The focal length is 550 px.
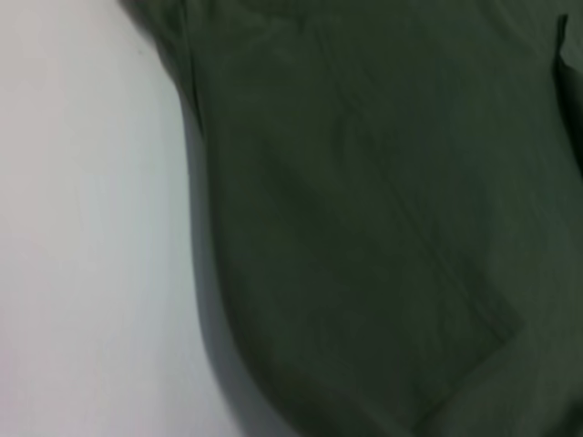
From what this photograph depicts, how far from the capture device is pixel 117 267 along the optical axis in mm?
179

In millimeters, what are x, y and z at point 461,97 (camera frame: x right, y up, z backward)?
(103, 73, -327)

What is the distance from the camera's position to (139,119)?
200mm

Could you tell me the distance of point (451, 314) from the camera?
0.265 m

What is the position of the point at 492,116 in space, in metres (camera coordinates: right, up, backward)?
(0.126, 0.065, -0.341)

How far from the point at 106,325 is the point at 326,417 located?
88 mm

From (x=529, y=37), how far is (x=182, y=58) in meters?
0.294

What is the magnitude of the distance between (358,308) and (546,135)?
0.223 metres

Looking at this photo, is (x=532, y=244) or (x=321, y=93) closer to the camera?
(x=321, y=93)

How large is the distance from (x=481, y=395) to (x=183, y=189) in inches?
6.63

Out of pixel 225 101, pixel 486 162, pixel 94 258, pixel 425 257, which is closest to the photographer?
pixel 94 258

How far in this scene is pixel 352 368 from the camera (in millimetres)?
220

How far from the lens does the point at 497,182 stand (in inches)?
12.72

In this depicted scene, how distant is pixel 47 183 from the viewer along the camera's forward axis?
6.87 inches

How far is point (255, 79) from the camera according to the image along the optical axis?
230 millimetres

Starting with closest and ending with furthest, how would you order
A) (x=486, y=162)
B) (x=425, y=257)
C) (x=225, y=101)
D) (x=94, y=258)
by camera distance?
(x=94, y=258) → (x=225, y=101) → (x=425, y=257) → (x=486, y=162)

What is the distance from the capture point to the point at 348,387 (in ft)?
0.708

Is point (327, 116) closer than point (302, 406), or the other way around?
point (302, 406)

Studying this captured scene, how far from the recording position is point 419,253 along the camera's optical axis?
0.866ft

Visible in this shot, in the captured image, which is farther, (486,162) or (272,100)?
(486,162)

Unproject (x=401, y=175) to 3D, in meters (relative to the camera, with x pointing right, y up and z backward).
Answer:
(0.057, 0.023, -0.273)

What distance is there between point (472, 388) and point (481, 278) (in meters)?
0.058

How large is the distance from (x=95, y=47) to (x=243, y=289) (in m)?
0.101
